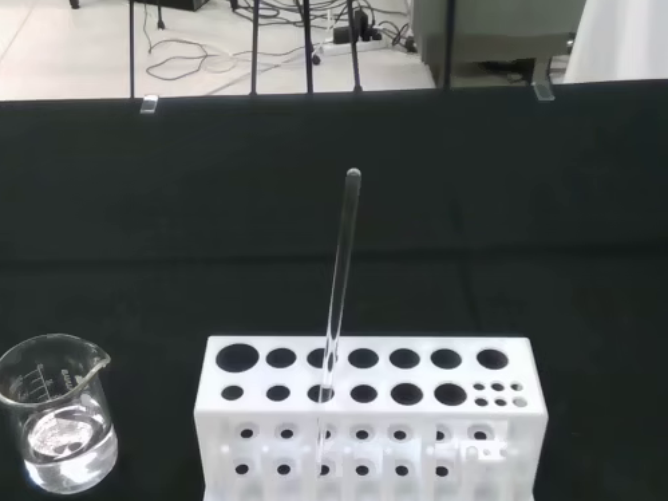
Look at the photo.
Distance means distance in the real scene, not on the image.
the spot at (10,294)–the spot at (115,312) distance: 4 inches
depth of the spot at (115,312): 29 inches
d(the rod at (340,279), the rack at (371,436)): 5 inches
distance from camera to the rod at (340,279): 19 inches
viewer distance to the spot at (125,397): 26 inches
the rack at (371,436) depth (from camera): 21 inches
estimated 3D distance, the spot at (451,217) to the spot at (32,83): 88 inches
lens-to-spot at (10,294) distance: 30 inches
